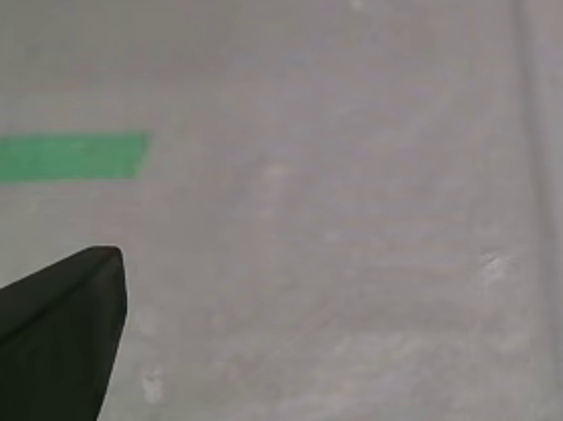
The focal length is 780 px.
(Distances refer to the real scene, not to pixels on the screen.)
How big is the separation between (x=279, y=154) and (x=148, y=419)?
0.115 m

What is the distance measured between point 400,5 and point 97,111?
0.135 metres

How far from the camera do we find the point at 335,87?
1.066 ft

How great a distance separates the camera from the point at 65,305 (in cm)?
9.1

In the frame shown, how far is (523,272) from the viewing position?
12.29 inches

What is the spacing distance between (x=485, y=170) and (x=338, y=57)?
7.8 centimetres

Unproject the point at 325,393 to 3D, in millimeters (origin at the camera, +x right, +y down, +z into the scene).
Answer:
(18, 71, 311)

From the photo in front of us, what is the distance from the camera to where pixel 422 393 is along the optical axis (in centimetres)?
30.9

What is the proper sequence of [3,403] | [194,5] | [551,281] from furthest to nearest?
[194,5]
[551,281]
[3,403]

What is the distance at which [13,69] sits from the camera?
33.2cm

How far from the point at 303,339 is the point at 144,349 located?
0.062m

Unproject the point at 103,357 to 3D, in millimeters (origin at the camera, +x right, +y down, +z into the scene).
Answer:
(-22, 18, 103)

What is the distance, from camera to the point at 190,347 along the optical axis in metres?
0.315

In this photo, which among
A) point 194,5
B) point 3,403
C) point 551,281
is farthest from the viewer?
point 194,5

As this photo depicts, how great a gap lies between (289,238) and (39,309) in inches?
9.22

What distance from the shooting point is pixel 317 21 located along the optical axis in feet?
1.078

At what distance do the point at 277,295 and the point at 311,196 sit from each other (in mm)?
42

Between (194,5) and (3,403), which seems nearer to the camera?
(3,403)

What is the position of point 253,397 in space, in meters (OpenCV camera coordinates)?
(-0.010, 0.072, 0.312)

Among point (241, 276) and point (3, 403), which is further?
point (241, 276)

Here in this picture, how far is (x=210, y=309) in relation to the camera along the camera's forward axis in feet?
1.039

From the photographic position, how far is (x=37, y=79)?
33.1 centimetres

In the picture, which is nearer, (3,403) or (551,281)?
(3,403)
